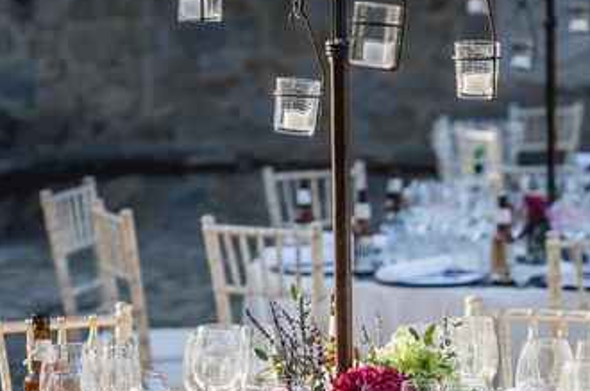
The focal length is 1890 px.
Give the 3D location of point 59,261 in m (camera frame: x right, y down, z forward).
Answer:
(-0.69, 0.20, 5.59)

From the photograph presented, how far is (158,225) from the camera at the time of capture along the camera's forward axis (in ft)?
38.8

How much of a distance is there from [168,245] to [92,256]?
0.53m

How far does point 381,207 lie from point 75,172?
1.93 m

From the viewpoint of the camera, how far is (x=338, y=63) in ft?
9.99

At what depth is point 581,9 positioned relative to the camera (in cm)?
644

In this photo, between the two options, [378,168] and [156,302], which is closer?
[156,302]

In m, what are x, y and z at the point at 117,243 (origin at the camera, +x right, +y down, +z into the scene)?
(-0.50, 0.14, 5.38)

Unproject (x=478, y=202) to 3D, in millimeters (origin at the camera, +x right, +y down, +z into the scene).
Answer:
(611, 23, 6291)

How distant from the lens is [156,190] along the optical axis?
12.4 metres

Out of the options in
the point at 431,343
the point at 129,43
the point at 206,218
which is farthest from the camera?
the point at 129,43

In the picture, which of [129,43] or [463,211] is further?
[129,43]

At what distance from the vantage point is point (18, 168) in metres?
11.4

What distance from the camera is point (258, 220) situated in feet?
39.7

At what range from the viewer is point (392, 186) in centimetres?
651

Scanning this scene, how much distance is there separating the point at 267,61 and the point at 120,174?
1.33 meters

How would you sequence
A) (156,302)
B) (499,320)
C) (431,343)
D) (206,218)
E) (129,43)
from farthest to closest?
1. (129,43)
2. (156,302)
3. (206,218)
4. (499,320)
5. (431,343)

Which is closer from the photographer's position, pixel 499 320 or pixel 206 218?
pixel 499 320

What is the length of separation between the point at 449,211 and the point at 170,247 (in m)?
5.06

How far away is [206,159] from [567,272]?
7480 mm

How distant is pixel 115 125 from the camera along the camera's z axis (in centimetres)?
1243

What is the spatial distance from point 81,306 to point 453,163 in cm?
212

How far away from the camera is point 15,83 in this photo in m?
11.7
